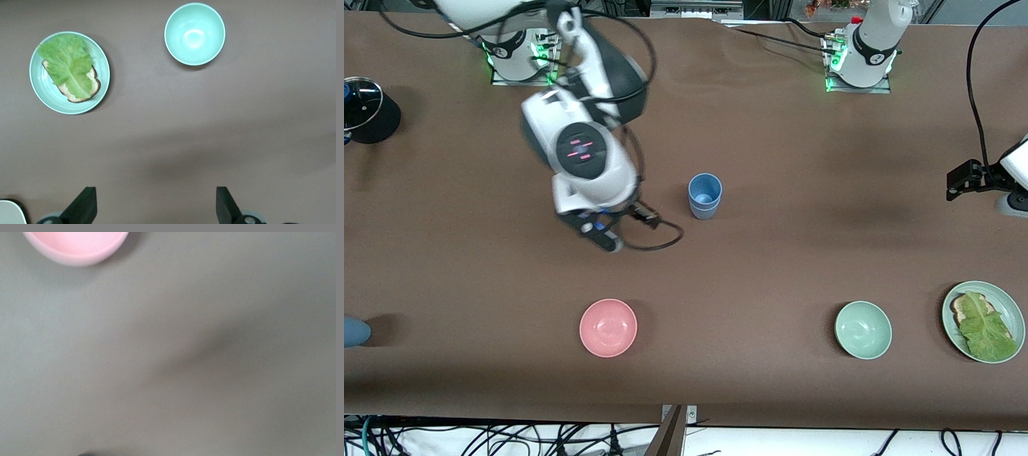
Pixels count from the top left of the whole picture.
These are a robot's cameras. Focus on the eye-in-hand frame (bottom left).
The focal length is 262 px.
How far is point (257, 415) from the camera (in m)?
0.432
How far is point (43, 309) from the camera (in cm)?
36.4
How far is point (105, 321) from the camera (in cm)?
37.5
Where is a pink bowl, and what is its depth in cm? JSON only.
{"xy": [76, 237], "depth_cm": 32.8}
